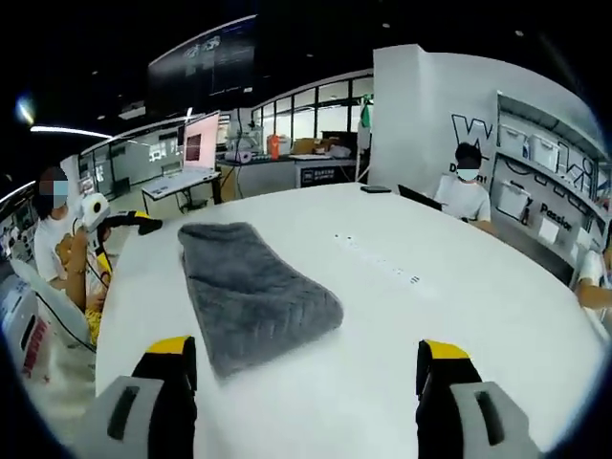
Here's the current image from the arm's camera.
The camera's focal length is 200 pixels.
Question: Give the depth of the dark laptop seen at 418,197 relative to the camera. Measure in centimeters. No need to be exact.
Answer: about 91 cm

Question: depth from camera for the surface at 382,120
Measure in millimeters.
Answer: about 2346 mm

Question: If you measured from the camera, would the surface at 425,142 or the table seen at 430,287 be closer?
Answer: the table seen at 430,287

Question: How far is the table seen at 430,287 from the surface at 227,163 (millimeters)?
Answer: about 2197 mm

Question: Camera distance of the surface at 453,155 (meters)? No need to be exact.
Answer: about 1.73 m

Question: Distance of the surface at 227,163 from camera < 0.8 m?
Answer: no

